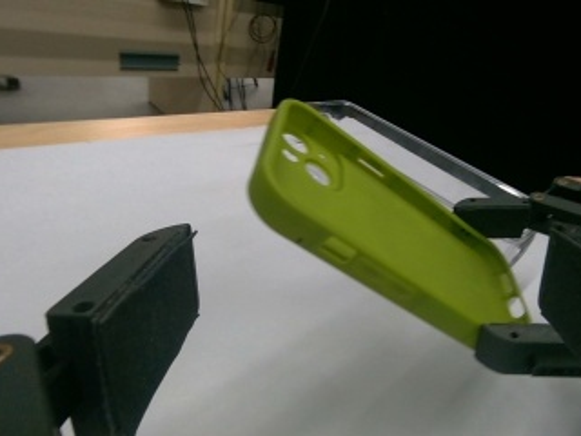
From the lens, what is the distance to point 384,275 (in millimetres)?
135

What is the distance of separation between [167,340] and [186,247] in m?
0.020

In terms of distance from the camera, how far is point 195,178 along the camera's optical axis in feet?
1.284

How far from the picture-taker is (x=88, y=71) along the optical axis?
1.346 m

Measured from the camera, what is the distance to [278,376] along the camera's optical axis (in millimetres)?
227

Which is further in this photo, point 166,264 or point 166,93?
point 166,93

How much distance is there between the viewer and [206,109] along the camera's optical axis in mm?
1751

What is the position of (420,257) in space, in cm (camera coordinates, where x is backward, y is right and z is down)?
(-17.0, 5.8, 1.7)

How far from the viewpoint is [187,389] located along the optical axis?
0.212 meters

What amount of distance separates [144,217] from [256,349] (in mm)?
152

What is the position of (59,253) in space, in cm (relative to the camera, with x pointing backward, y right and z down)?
(-27.7, -15.4, 2.4)

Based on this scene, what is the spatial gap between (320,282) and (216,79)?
1.507 metres

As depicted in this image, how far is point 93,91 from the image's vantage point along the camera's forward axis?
2.105 m

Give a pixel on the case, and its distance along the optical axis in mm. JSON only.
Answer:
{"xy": [376, 222], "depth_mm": 165}

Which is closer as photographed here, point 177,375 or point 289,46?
point 177,375

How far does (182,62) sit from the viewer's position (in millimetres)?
1512

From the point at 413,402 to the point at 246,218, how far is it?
19.9 cm

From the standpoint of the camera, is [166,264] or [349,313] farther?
[349,313]
